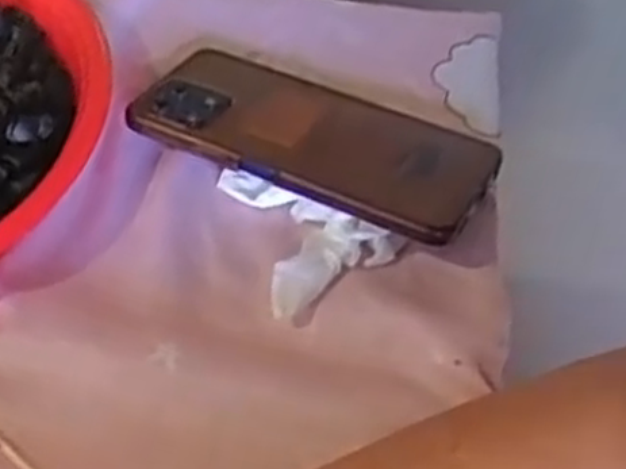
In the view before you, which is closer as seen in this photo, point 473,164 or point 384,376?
point 384,376

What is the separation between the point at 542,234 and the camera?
1.913 m

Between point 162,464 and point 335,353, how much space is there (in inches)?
3.31

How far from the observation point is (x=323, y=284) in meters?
0.420

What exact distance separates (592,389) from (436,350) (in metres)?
0.082

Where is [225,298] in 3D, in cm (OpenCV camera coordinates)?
(-3.7, 2.7, 42.0)

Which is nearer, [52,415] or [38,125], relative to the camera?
[52,415]

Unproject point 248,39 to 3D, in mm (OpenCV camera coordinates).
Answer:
(-34, -103, 532)

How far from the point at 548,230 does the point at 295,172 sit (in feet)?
5.054

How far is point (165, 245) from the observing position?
44.0 centimetres

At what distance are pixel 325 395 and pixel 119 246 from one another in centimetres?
11.5

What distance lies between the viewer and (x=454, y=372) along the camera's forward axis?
0.399 metres

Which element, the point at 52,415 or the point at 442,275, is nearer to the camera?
the point at 52,415

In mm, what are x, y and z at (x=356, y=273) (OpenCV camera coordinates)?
(18, 17, 431)

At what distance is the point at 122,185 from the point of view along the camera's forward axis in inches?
17.87

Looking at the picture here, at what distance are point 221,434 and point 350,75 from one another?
214 mm

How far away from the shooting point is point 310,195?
1.444 ft

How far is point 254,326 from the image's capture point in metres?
0.411

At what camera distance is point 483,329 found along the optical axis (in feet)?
1.369

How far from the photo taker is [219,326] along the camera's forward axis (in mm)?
408

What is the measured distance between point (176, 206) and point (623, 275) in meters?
1.609

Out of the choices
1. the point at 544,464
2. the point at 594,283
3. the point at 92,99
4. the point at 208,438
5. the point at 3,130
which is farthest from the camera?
the point at 594,283

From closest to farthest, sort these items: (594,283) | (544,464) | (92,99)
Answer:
(544,464) → (92,99) → (594,283)
